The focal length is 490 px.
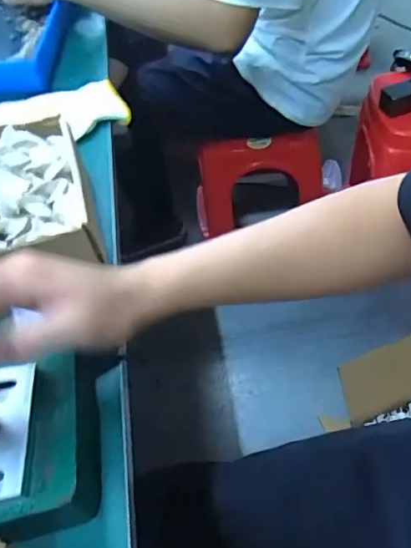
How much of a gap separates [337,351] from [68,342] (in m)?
0.944

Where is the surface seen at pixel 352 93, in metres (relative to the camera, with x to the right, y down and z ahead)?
(0.648, -0.755, 2.068)

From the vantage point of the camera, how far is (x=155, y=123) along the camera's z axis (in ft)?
4.007

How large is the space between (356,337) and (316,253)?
81.9cm

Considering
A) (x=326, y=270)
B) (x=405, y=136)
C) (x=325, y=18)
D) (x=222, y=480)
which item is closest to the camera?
(x=326, y=270)

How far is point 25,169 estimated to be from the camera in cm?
54.5

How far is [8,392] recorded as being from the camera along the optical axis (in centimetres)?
39.2

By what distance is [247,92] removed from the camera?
40.28 inches

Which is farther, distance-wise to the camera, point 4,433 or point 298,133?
point 298,133

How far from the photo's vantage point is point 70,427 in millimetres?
378

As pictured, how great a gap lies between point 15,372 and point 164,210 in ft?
3.751

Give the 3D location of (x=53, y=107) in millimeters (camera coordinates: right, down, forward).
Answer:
(-183, -213, 731)

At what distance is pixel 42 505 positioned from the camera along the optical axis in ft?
1.098

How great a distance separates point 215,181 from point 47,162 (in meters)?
0.737

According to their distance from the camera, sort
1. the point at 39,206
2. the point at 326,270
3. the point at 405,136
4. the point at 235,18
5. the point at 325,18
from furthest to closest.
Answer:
the point at 405,136
the point at 325,18
the point at 235,18
the point at 39,206
the point at 326,270

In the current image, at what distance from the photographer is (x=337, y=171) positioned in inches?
62.69

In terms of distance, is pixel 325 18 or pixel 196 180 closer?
pixel 325 18

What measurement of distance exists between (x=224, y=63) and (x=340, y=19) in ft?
0.747

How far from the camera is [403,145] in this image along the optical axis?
1.073 m

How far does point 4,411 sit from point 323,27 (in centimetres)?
84.0

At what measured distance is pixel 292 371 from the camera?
3.888 feet

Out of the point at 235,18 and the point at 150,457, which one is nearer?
the point at 235,18

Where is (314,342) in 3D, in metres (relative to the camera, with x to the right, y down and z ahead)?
(0.284, 0.174, 1.188)
